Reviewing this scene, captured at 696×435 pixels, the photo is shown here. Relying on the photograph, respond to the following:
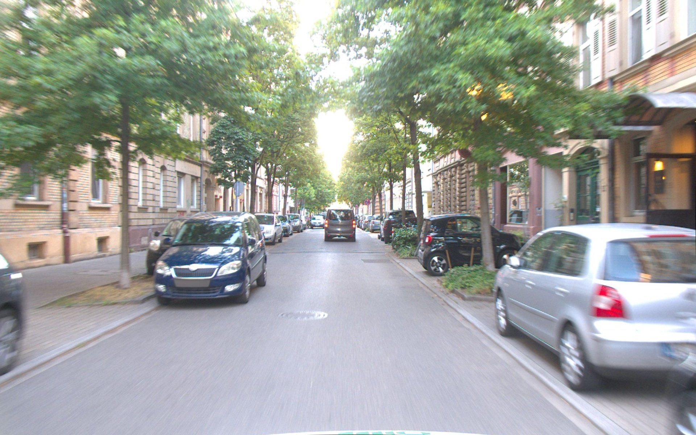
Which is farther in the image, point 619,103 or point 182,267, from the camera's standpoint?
point 619,103

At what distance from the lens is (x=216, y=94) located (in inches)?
431

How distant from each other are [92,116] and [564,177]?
1331 centimetres

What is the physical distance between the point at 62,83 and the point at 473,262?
32.3 feet

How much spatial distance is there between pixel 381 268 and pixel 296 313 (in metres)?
8.46

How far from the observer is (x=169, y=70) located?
1109 cm

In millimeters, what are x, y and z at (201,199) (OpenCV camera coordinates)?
(-8835, -819, 34019)

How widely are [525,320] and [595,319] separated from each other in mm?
1831

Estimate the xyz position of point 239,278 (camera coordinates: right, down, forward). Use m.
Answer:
(-2.01, 1.08, 10.27)

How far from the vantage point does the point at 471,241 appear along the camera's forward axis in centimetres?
1532

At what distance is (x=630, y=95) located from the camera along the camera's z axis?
11367mm

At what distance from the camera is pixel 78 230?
1784cm

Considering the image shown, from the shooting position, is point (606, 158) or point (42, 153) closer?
point (42, 153)

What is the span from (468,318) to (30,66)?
25.6 ft

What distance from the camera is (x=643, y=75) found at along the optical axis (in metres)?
13.2

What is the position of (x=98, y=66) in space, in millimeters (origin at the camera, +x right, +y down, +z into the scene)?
(-3623, -1993, 8318)

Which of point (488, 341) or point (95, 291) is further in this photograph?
point (95, 291)

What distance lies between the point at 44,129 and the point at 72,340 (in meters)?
4.29

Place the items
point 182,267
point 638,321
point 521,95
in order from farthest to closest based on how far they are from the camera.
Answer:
point 182,267 → point 521,95 → point 638,321

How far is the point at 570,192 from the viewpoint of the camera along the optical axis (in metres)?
17.3

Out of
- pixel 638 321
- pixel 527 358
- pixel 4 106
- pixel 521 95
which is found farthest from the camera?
pixel 4 106

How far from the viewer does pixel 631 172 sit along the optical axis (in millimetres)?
14153

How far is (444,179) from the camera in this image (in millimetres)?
37962
